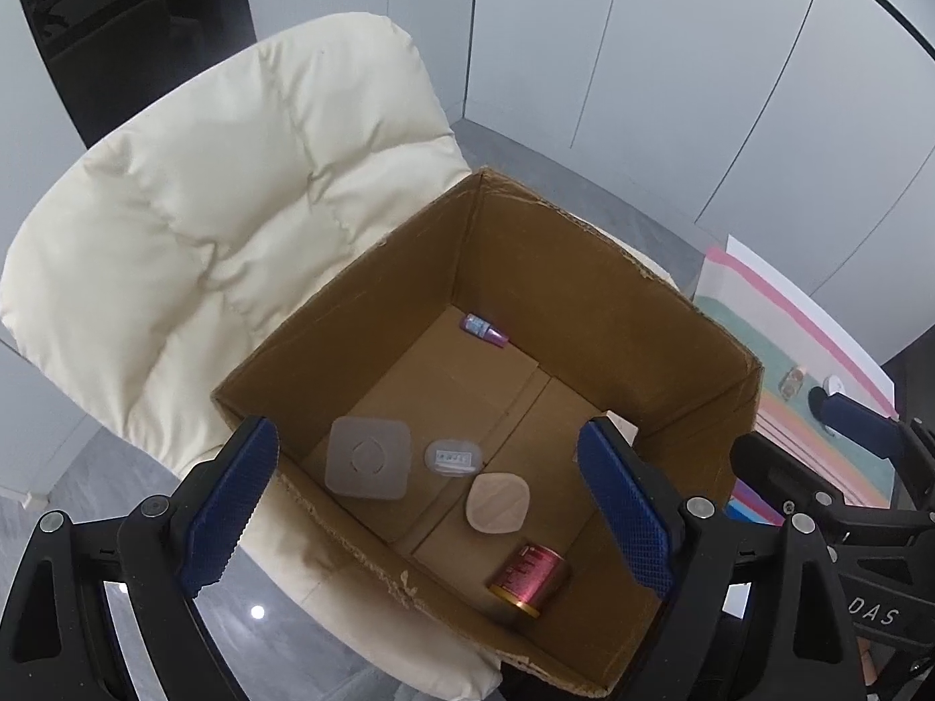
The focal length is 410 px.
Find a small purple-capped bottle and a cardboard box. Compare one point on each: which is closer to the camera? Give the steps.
Small purple-capped bottle: pixel (479, 326), depth ≈ 47.1 cm
Cardboard box: pixel (602, 336), depth ≈ 36.3 cm
Compare the depths: 36.3 < 47.1
Closer: cardboard box
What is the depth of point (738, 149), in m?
0.803
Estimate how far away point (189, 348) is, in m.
0.326
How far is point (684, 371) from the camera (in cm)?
31.5
